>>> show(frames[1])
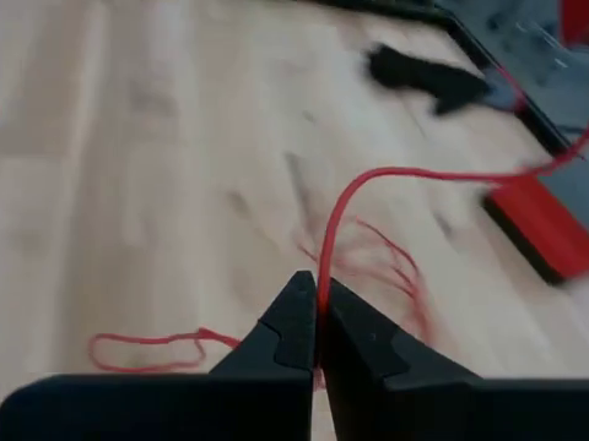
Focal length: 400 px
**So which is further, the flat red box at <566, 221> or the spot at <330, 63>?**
the spot at <330, 63>

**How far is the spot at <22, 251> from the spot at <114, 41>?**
10.1 inches

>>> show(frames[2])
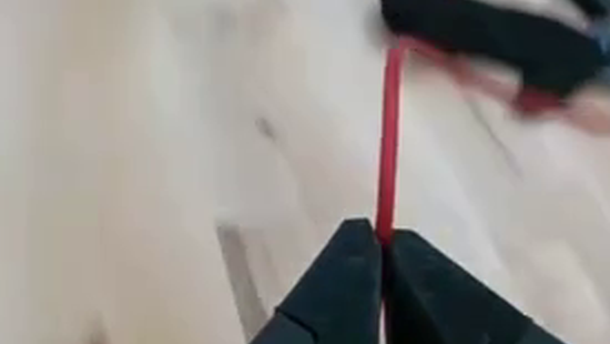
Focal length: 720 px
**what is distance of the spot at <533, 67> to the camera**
18.1 inches

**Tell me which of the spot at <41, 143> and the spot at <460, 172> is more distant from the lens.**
the spot at <460, 172>

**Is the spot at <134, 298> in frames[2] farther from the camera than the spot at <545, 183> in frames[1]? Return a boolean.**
false

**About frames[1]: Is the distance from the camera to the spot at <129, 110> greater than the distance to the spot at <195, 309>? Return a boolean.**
true

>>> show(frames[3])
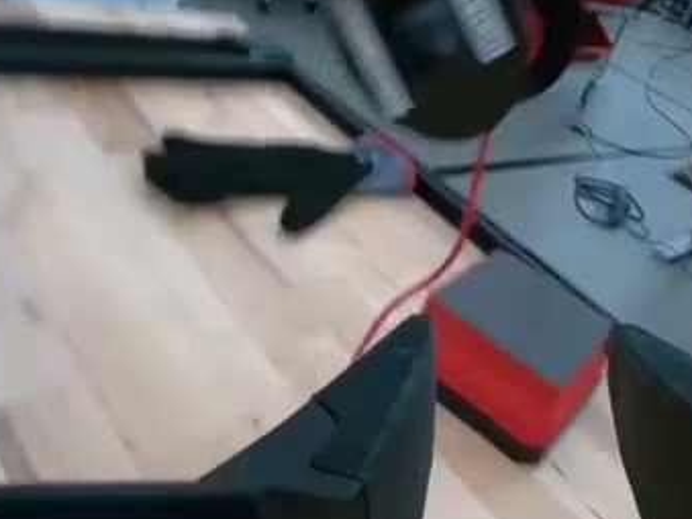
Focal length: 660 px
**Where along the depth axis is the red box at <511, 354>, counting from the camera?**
14.0 inches

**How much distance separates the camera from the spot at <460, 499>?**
13.2 inches

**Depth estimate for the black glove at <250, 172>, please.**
20.6 inches

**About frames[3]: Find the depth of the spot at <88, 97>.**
22.8 inches

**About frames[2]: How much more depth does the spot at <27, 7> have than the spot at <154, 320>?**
3.7 inches

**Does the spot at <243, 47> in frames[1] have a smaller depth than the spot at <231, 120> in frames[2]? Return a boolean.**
false

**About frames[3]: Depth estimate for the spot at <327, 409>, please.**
2.9 inches

